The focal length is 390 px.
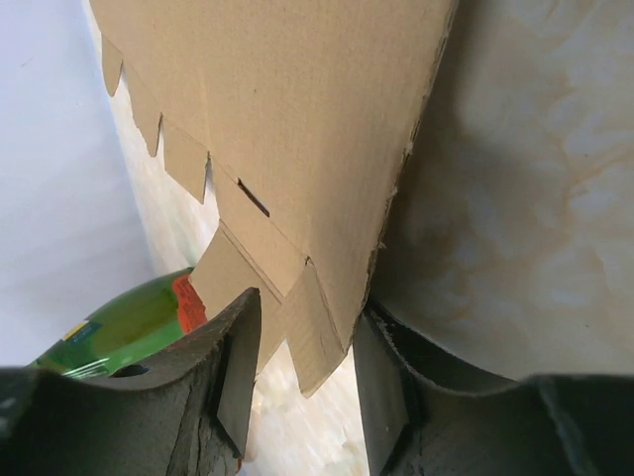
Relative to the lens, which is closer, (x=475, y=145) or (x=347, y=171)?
(x=475, y=145)

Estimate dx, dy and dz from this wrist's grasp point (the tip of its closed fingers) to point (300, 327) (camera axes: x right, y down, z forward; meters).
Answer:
(-0.003, 0.018, 0.022)

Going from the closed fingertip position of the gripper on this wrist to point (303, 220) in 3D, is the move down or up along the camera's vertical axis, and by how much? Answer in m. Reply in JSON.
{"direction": "up", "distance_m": 0.028}

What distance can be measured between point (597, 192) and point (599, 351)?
0.035 meters

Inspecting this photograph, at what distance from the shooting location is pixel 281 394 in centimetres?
31.3

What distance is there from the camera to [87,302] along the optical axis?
67.3 centimetres

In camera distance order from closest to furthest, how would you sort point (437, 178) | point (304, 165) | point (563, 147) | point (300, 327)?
point (563, 147) → point (437, 178) → point (304, 165) → point (300, 327)

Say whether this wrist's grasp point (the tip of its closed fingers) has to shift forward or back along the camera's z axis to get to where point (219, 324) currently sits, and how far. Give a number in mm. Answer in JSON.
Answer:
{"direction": "back", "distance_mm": 47}

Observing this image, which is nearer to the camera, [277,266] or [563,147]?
[563,147]

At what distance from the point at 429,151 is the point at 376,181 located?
15 millimetres

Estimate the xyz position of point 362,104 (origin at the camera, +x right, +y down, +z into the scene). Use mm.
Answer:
(11, -34, 97)

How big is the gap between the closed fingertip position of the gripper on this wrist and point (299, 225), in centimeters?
2.6

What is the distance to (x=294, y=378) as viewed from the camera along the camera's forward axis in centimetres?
26.8

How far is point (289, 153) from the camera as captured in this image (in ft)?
0.449

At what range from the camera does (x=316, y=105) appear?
0.114m

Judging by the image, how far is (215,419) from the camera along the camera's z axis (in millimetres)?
73

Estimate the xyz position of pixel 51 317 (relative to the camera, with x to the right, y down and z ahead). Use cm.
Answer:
(-44.4, 12.8, 64.1)

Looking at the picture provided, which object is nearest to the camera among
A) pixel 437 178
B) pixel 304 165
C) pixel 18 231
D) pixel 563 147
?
pixel 563 147

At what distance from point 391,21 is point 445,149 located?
0.030 meters

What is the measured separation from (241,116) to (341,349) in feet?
0.331

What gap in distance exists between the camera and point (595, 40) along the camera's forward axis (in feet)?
0.198

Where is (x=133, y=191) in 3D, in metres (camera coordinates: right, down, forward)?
(-0.253, -0.068, 0.531)

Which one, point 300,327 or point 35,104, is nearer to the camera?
point 300,327

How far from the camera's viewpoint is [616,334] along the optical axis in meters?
0.076

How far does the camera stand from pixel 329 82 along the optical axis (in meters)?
0.105

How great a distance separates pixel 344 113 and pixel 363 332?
0.062 metres

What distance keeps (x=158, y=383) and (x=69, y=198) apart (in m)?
0.519
